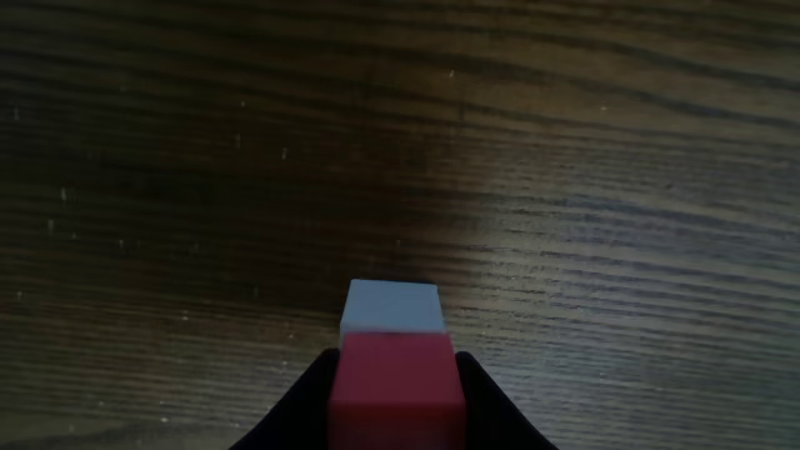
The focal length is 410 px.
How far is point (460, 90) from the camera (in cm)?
10.8
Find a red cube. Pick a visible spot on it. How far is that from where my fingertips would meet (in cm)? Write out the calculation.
Where the fingertips would meet: pixel (392, 376), depth ≈ 9.6 cm
Red cube: pixel (395, 405), depth ≈ 7.5 cm
Forward = object depth - fingertip depth = 7.5 - 9.6 = -2.1 cm
Right of the fingertips ≈ 0.1 cm
Down from the fingertips ≈ -0.2 cm
Distance = sqrt(forward^2 + right^2 + down^2) = sqrt((-2.1)^2 + 0.1^2 + (-0.2)^2) = 2.1 cm
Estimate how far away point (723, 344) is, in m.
0.129
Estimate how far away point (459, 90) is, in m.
0.108
